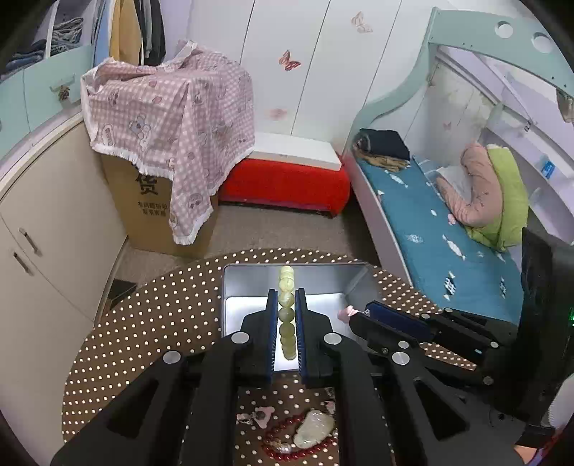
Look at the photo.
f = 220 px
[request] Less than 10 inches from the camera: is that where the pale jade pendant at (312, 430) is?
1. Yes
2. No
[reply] 1
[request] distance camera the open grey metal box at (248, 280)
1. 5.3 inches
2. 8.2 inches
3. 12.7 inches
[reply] 2
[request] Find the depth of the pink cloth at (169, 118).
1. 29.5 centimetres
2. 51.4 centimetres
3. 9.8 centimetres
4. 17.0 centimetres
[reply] 2
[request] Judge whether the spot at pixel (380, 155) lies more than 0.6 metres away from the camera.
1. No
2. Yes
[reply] 2
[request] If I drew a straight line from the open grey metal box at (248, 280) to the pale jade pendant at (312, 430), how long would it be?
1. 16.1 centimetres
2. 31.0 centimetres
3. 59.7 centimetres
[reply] 1
